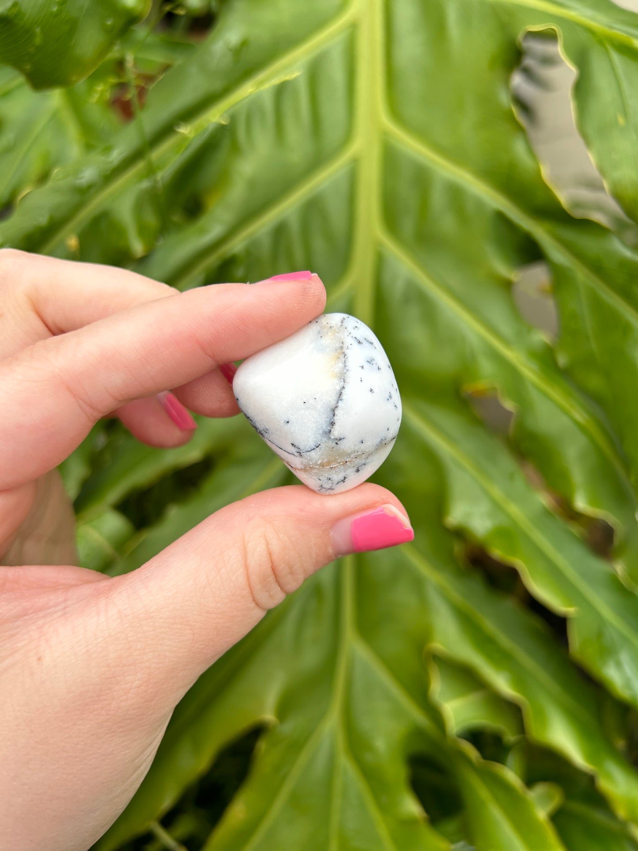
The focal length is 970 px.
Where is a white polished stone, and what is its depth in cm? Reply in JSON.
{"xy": [323, 402], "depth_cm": 14.5}
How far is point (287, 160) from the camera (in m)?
0.189
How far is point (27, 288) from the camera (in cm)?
16.6
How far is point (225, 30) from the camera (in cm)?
18.3
